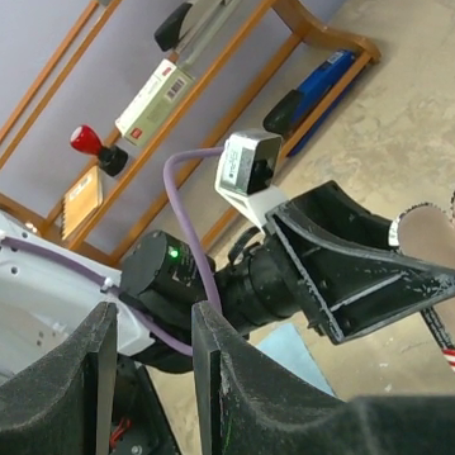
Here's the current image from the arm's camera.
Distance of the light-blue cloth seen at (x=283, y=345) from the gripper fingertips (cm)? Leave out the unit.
42.5
